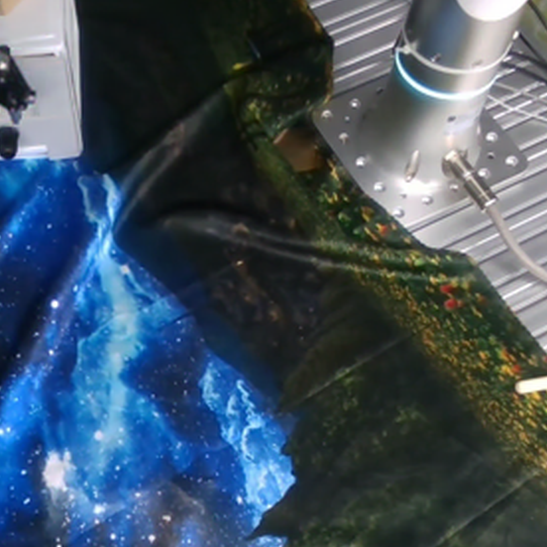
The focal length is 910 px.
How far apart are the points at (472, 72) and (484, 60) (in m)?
0.019
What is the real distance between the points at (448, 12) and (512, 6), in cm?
6.5
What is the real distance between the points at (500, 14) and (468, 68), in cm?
7.9
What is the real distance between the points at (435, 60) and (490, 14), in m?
0.088
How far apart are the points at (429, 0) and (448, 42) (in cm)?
5.0
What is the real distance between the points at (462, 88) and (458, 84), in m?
0.009
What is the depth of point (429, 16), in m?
1.003
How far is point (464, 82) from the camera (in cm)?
105.5
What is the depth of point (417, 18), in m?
1.025
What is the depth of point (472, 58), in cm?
102.1
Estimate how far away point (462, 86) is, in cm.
106.1
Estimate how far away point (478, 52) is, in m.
1.014
